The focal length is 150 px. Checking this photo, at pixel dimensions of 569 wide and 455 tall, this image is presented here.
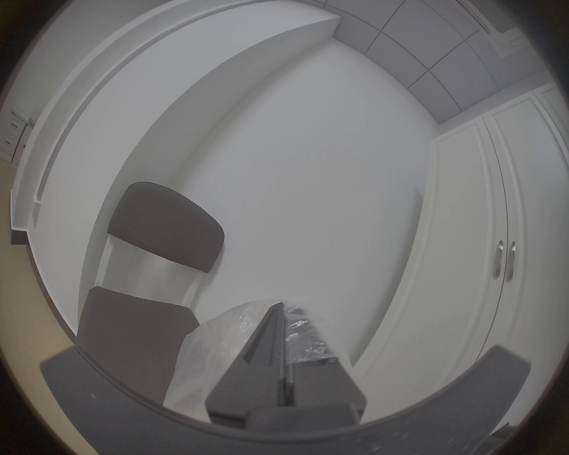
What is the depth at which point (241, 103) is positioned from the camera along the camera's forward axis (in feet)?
2.148

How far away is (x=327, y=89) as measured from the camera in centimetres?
77.0

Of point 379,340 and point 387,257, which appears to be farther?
point 387,257

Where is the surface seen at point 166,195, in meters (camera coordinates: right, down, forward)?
(-0.357, -0.100, 0.390)

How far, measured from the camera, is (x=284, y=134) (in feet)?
2.258

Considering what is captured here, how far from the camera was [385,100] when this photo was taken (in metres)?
0.888

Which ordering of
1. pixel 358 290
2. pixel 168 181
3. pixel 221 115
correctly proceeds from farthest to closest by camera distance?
1. pixel 358 290
2. pixel 221 115
3. pixel 168 181

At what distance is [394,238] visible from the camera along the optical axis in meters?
0.785

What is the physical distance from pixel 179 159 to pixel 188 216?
0.958 feet

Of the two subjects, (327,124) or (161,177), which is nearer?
(161,177)

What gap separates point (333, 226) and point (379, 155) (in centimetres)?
58.2

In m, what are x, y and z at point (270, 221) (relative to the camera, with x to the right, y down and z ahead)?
(-0.059, -0.029, 0.651)

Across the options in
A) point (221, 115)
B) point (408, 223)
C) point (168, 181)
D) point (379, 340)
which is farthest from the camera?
point (408, 223)

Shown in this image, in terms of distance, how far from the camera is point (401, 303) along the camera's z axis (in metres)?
0.469

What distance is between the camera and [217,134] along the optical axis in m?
0.625

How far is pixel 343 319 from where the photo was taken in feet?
2.281

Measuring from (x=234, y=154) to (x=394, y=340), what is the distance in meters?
1.004

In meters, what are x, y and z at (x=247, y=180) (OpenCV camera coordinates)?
(-0.158, -0.205, 0.642)

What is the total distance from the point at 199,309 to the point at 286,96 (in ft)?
3.878

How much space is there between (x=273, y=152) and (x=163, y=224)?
0.547 m

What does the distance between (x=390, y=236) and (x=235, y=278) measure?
2.811 feet

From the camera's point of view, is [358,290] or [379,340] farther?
[358,290]

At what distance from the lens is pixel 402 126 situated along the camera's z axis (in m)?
0.897
